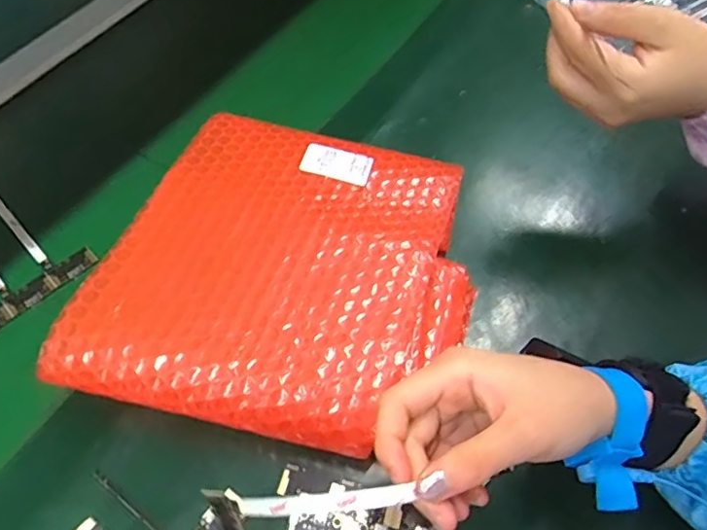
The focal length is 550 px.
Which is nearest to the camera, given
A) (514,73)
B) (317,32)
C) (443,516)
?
(443,516)

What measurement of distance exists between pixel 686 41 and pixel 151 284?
14.34 inches

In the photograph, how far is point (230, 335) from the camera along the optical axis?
0.33 meters

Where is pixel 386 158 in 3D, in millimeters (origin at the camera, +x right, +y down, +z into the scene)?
(26, -84, 438)

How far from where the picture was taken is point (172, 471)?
349 millimetres

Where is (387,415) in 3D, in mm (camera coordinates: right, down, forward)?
(15, 67, 243)

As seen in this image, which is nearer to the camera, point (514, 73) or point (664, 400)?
point (664, 400)

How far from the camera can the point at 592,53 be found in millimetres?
353

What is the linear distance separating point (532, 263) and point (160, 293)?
276 millimetres

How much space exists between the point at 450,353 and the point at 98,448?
23.9 centimetres

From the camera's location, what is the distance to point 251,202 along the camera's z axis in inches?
15.51

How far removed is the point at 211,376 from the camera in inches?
12.46

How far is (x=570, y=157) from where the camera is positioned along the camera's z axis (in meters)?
0.50

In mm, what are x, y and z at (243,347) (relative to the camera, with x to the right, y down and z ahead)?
(-66, 50, 331)

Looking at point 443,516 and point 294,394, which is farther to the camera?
point 294,394

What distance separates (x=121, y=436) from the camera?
35.8cm

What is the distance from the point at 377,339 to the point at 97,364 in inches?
6.47

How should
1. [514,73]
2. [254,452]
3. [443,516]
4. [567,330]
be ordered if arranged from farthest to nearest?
[514,73], [567,330], [254,452], [443,516]

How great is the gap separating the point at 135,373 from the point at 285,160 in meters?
0.19

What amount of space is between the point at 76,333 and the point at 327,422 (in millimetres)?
154

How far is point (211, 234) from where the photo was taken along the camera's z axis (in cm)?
37.5

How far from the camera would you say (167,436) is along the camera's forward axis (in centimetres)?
36.1

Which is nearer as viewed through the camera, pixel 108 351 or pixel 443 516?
pixel 443 516
